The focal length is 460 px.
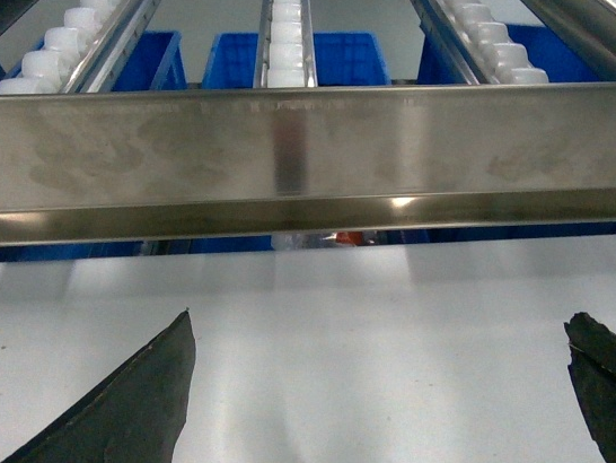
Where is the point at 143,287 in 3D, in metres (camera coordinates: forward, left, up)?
(0.351, 0.123, -0.042)

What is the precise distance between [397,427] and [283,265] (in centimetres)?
14.5

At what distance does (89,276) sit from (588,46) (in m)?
0.415

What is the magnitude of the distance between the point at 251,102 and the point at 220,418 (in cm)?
19.7

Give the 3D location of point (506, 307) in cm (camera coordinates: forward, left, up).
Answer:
(33.5, -14.9, -5.8)

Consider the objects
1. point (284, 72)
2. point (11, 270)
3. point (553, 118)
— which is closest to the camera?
point (553, 118)

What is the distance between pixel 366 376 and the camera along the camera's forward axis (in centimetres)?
30.6

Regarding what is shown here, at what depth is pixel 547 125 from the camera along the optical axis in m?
0.226

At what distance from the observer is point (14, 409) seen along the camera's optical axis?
0.299 metres

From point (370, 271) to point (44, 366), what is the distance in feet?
0.775

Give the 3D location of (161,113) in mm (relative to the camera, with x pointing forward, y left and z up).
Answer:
(214, 67, 54)

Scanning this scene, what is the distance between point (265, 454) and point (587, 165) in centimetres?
25.3

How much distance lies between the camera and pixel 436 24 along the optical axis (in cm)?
39.8

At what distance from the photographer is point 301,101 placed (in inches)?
8.38

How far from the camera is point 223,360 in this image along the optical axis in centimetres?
31.5

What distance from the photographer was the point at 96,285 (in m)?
0.354

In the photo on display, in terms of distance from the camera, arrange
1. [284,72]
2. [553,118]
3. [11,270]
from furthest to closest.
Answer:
[11,270], [284,72], [553,118]

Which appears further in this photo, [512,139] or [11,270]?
[11,270]

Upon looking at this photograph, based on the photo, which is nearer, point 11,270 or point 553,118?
point 553,118

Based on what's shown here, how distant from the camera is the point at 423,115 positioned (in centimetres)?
22.0

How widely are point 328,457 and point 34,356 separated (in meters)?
0.210

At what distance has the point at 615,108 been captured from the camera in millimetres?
221
